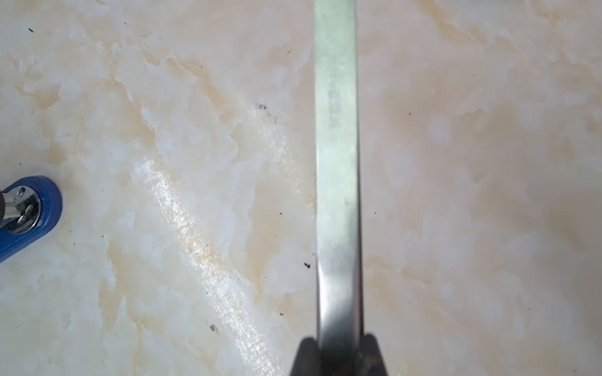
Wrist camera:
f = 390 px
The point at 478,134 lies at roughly 0.221 m from the camera.
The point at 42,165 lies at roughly 0.276 m from the camera.
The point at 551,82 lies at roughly 0.212 m from the camera.
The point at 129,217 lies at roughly 0.265 m from the camera.
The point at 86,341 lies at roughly 0.271 m from the camera.
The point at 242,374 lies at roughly 0.252 m from the camera.
